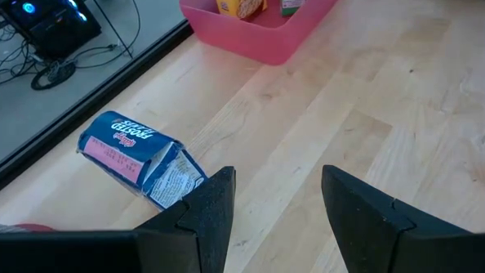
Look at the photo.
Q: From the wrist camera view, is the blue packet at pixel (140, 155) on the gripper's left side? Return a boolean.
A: True
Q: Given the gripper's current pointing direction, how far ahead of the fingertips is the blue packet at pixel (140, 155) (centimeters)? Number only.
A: 5.6
